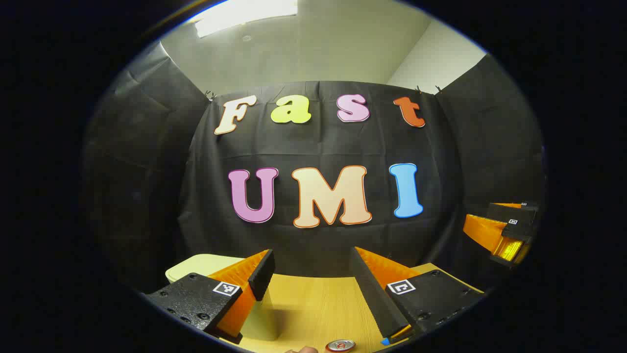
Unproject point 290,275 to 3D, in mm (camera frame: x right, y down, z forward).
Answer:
(-108, 532, 619)

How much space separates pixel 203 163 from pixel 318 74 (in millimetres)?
1954

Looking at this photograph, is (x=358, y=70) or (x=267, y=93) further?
(x=358, y=70)

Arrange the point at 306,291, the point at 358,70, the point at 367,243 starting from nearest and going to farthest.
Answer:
the point at 306,291
the point at 367,243
the point at 358,70

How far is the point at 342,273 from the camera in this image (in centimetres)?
59.8

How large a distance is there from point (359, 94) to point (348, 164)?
496mm

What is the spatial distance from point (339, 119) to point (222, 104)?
0.804 m

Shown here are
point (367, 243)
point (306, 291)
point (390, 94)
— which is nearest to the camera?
point (306, 291)

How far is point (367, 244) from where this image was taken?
23.69 inches

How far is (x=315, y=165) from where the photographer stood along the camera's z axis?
0.696 m

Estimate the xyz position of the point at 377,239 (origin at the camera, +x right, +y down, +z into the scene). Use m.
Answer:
(0.286, 0.306, 0.601)

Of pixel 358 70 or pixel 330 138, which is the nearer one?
pixel 330 138

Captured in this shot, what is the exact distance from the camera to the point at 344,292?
0.459 metres

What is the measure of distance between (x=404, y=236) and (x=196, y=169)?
1.186 metres

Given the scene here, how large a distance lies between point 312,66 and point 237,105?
144.2cm

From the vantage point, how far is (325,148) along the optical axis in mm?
712

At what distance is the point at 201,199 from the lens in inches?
28.17

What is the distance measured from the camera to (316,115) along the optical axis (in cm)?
75.3

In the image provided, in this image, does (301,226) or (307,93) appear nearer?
(301,226)

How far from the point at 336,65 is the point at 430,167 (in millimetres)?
1867

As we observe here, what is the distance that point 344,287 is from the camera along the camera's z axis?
1.654ft

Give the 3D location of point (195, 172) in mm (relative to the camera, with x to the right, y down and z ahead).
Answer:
(-695, -44, 739)

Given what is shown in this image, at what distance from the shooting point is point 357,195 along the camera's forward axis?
64.8 cm
